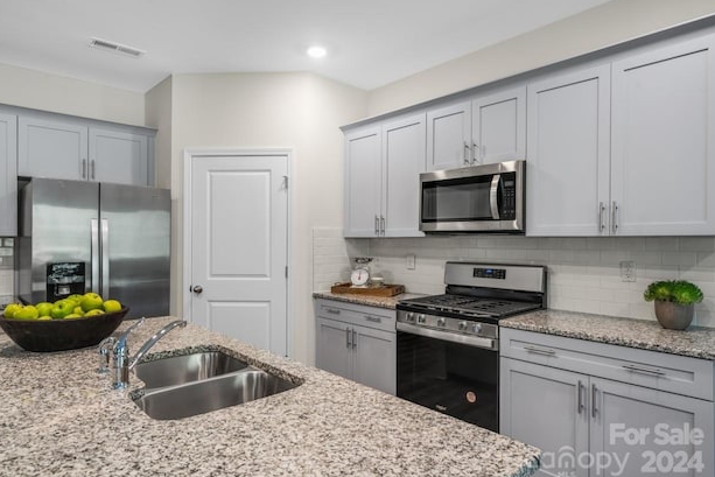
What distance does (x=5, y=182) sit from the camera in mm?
3205

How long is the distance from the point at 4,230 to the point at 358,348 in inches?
105

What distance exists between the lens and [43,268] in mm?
2992

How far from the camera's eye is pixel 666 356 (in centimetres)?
185

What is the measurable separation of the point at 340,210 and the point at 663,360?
2.63 metres

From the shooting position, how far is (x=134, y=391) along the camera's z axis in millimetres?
1214

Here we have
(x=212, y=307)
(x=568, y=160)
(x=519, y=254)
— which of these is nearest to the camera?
(x=568, y=160)

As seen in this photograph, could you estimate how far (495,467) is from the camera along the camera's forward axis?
2.69 feet

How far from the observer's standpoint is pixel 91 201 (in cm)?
320

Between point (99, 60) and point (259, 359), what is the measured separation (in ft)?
10.1

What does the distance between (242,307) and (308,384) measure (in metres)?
2.47

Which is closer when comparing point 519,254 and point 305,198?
point 519,254

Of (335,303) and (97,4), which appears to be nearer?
(97,4)

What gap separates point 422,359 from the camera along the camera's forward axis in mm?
2861

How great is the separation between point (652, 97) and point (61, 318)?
272cm

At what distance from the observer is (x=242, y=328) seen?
3.62 m

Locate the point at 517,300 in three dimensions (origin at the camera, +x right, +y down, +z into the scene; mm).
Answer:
(1053, 408, 2933)

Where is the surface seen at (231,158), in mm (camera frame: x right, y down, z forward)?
(-1032, -659, 3658)

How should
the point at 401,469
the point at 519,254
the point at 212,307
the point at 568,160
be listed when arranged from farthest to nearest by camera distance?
the point at 212,307
the point at 519,254
the point at 568,160
the point at 401,469

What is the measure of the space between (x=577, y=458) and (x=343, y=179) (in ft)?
8.75

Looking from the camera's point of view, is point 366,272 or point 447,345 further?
point 366,272

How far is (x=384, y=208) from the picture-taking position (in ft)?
11.7

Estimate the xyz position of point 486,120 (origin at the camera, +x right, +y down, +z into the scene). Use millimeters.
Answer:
(831, -755, 2869)
